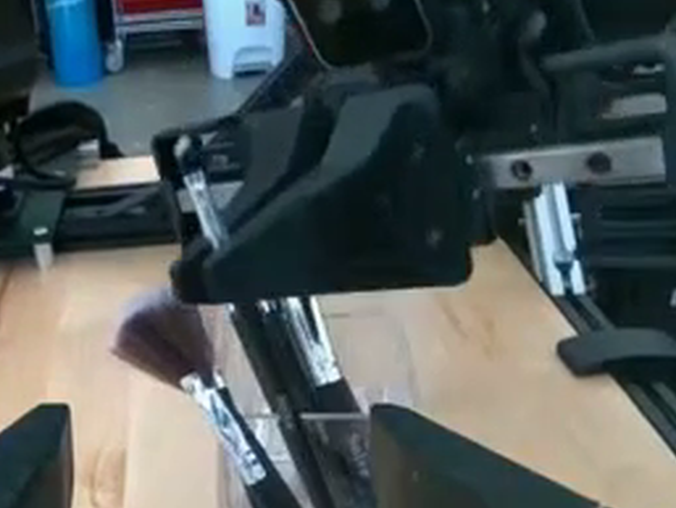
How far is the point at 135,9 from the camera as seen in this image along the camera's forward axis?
12.965 feet

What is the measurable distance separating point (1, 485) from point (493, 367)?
0.409 meters

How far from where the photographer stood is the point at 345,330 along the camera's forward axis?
49.6cm

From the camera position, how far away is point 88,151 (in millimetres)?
726

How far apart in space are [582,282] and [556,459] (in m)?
0.162

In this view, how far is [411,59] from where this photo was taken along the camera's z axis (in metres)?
0.272

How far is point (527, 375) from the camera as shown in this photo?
45.9 cm

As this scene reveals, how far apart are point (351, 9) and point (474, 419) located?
0.223 m

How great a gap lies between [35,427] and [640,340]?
0.427m

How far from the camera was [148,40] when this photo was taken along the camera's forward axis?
404.8 centimetres

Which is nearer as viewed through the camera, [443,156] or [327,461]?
[443,156]

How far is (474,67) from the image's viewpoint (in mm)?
262

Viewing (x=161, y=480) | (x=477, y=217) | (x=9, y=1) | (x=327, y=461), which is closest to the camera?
(x=477, y=217)

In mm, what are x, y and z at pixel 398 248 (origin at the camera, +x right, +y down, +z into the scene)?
(15, -1, 247)

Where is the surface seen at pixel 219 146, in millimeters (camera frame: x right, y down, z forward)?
(-42, -37, 295)

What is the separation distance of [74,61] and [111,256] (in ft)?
10.905

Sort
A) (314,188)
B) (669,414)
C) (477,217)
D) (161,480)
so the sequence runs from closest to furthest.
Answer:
(314,188) < (477,217) < (161,480) < (669,414)

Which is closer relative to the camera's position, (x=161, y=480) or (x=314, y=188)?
(x=314, y=188)

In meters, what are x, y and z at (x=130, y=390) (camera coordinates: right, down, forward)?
(-0.109, 0.072, 0.434)

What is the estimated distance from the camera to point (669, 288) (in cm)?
65.5

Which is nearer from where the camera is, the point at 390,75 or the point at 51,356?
the point at 390,75

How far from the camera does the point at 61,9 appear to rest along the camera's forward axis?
3524 mm
